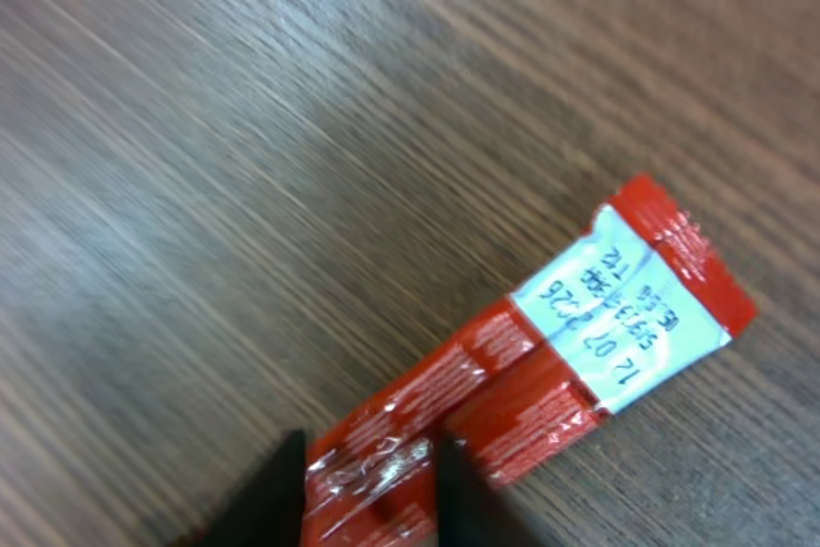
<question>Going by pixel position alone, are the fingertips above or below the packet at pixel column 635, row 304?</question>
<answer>below</answer>
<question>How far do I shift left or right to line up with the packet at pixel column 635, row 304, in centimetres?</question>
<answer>right: 4.7 cm</answer>
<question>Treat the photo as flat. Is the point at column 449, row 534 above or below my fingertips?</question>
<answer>below</answer>
